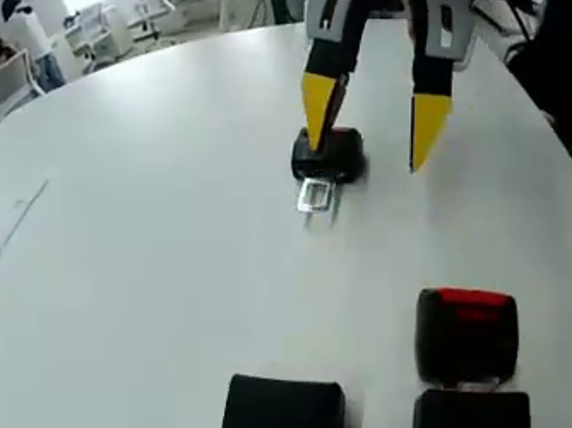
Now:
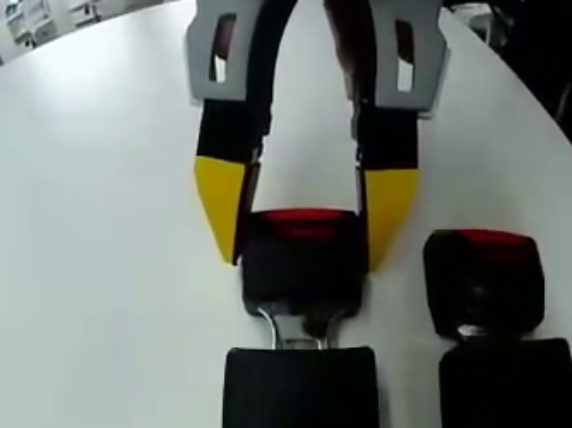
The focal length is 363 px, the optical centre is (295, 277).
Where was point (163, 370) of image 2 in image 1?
[208, 370]
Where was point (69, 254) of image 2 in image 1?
[133, 268]
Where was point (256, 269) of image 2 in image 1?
moved
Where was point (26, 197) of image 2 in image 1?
[94, 215]
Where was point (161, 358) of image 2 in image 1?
[207, 360]
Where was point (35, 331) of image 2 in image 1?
[100, 330]
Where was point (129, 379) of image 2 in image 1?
[179, 374]
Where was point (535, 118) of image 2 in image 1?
[558, 159]
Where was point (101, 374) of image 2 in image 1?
[156, 369]
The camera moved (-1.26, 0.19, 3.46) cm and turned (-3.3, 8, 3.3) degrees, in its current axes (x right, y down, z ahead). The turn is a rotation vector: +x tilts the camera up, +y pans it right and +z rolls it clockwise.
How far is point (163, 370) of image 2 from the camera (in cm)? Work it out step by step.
Match in image 1: (208, 370)
Lens distortion: too large to triangulate
Depth by eye ≈ 15.0 cm
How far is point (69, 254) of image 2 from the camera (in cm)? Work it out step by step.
Match in image 1: (133, 268)
Lens distortion: too large to triangulate
Depth by eye ≈ 18.6 cm
